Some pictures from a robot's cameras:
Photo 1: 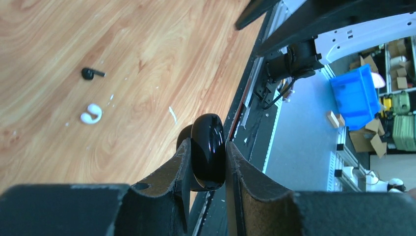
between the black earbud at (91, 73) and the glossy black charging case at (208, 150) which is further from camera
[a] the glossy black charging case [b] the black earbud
[b] the black earbud

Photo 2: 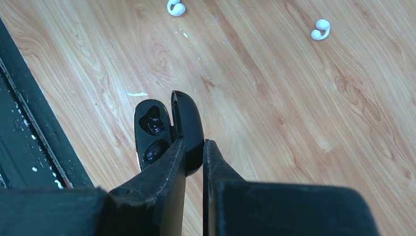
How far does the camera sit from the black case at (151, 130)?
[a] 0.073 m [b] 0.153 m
[b] 0.153 m

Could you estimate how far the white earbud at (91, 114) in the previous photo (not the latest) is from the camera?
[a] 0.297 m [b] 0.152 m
[a] 0.297 m

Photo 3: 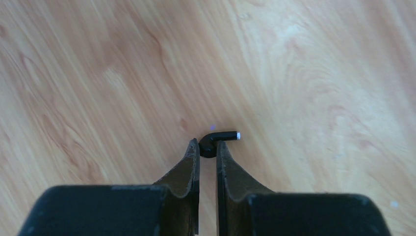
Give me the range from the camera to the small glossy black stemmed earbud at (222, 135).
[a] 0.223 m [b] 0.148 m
[b] 0.148 m

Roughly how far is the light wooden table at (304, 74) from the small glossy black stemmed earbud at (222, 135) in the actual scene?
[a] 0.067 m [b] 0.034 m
[a] 0.067 m

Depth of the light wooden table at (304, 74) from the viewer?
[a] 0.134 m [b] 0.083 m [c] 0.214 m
[a] 0.134 m

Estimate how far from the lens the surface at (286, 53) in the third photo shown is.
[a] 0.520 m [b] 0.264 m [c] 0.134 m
[c] 0.134 m

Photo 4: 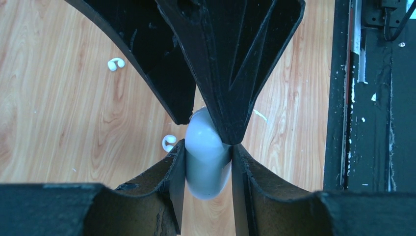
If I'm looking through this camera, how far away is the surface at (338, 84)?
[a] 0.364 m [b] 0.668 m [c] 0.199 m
[a] 0.364 m

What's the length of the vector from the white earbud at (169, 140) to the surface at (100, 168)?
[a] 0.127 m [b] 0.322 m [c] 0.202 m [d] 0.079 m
[a] 0.127 m

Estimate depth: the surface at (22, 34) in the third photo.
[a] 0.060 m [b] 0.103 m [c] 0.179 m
[c] 0.179 m

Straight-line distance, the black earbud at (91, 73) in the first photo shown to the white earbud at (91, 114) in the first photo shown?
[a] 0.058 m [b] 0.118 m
[a] 0.058 m

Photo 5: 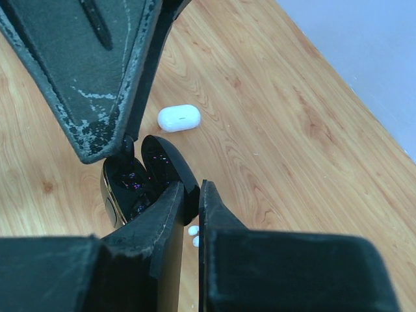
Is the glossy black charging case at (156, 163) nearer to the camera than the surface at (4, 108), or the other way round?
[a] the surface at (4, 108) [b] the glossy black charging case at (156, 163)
[b] the glossy black charging case at (156, 163)

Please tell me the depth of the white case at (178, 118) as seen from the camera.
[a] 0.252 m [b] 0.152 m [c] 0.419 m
[c] 0.419 m

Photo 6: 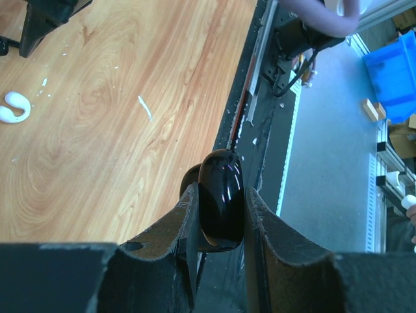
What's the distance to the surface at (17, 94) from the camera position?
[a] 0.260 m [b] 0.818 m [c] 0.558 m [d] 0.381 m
[a] 0.260 m

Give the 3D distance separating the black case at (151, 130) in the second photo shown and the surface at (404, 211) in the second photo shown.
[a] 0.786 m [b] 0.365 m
[b] 0.365 m

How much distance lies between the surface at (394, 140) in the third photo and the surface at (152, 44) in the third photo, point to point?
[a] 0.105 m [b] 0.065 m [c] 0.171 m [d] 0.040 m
[c] 0.171 m

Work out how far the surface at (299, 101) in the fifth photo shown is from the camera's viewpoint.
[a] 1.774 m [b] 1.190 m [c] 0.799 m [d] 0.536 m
[d] 0.536 m

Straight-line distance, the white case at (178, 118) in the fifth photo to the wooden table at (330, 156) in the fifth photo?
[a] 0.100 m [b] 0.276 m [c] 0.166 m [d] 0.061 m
[b] 0.276 m

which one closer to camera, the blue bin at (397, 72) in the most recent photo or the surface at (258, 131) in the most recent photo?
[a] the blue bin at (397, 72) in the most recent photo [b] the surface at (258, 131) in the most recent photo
[b] the surface at (258, 131) in the most recent photo

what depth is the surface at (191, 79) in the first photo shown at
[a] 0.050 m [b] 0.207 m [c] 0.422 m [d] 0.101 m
[c] 0.422 m

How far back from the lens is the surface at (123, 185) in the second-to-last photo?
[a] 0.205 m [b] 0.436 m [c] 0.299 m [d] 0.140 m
[d] 0.140 m

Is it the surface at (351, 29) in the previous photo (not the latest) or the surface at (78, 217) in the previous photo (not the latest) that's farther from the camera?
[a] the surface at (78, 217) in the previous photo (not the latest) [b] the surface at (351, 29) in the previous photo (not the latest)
[b] the surface at (351, 29) in the previous photo (not the latest)

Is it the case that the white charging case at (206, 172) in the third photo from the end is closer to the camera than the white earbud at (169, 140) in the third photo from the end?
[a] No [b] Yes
[b] Yes

